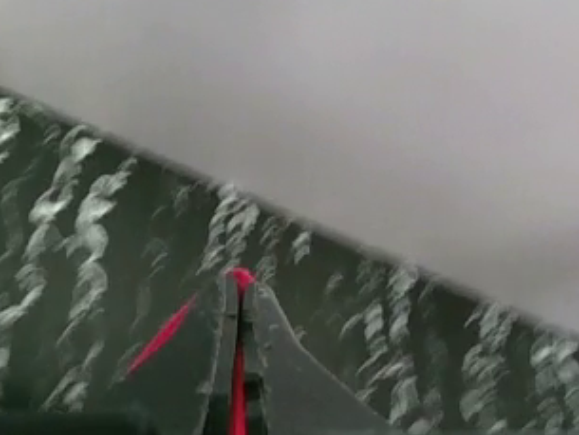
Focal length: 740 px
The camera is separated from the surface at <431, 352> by 81 centimeters.
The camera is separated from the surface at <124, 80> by 63 centimeters.
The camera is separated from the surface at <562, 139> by 63 centimeters.
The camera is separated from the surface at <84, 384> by 59 centimeters.
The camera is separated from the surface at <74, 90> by 65 centimeters.
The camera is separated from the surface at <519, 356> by 88 centimeters.
